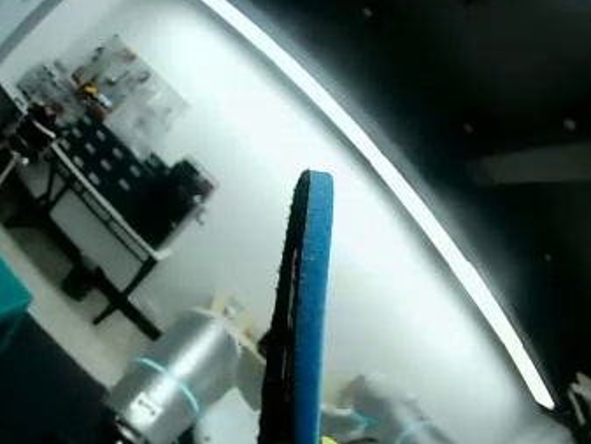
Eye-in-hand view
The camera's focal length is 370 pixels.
> Range to the point at column 123, row 418?
0.31 m
> Camera-to-point at column 362, row 283 range?
3.29 m
> Estimate the camera's range to the point at column 123, row 244.
2.98 m
> Answer this for the image: the point at column 555, row 422 closer to the camera than the point at column 535, row 25?
no
> which one closer to camera, the point at column 116, row 220 or the point at column 55, row 244?
the point at column 116, row 220
> Please determine how far apart the point at column 123, row 244 and the point at column 362, row 283 are.
2.15 m
> What's the distance between the point at column 123, row 418 and the point at column 555, row 422?
5.40 m
